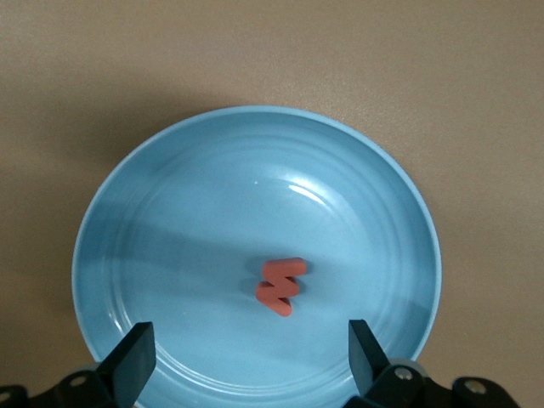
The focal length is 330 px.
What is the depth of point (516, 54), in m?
0.179
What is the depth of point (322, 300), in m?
0.199
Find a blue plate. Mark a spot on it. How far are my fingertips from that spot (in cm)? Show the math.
Where the fingertips would meet: pixel (252, 325), depth ≈ 16.4 cm
Blue plate: pixel (235, 189), depth ≈ 18.2 cm
Ahead = object depth − fingertip depth = 18.2 − 16.4 = 1.8 cm
Right of the fingertips ≈ -1.1 cm
Down from the fingertips ≈ -6.9 cm
Straight-line distance = √(ahead² + right² + down²) = √(1.8² + (-1.1)² + (-6.9)²) = 7.2 cm
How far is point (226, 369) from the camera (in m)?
0.203
